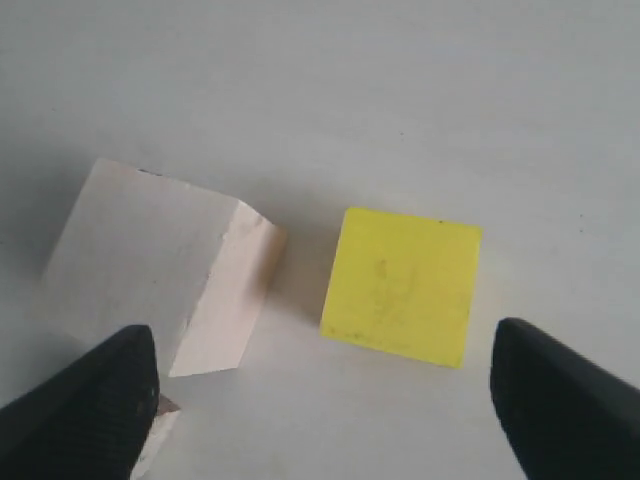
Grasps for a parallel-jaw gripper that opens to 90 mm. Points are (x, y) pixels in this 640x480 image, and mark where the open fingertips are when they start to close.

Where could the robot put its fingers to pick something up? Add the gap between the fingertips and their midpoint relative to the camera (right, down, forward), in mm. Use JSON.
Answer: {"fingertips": [[321, 273], [492, 308]], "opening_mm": 82, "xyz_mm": [41, 33, 238]}

